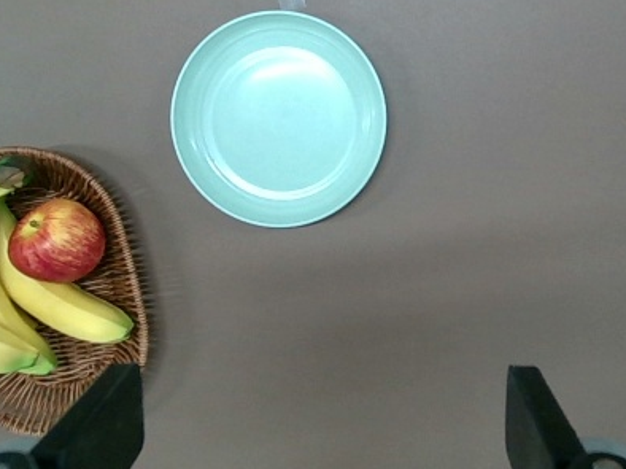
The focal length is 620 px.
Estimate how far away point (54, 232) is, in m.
0.53
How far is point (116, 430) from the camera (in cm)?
13.5
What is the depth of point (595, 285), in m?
0.58
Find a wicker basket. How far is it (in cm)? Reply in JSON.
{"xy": [27, 404], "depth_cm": 60.3}
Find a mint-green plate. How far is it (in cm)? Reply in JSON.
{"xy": [277, 107], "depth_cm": 58.0}
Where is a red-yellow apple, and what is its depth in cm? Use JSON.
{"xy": [59, 242], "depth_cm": 52.8}
